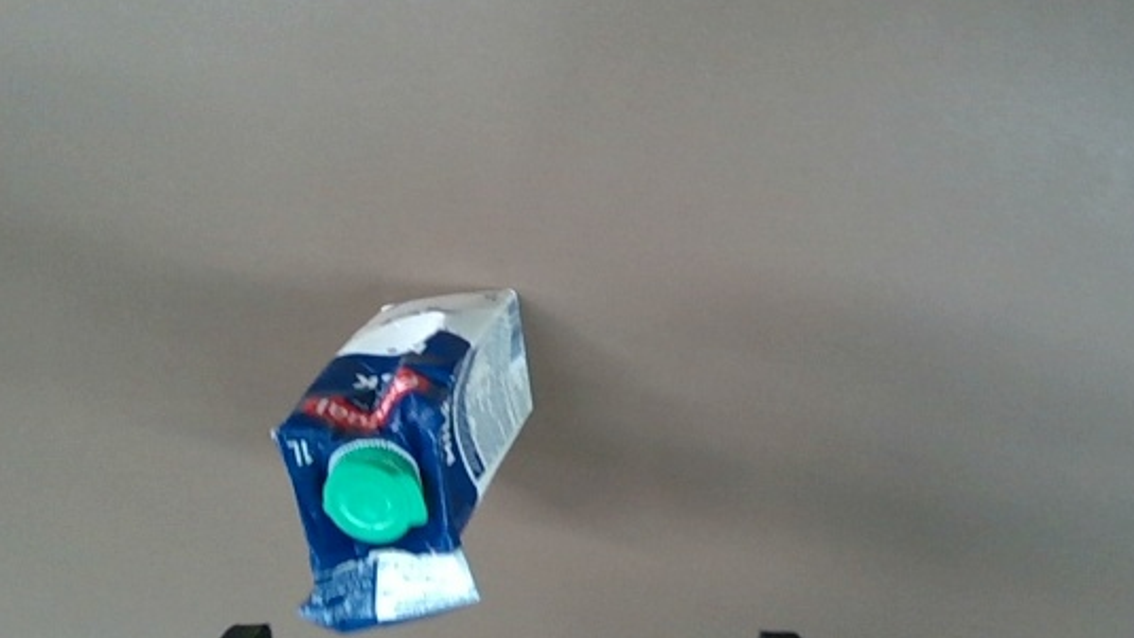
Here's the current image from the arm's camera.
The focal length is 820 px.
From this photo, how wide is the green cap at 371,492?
Close to 3.4 centimetres.
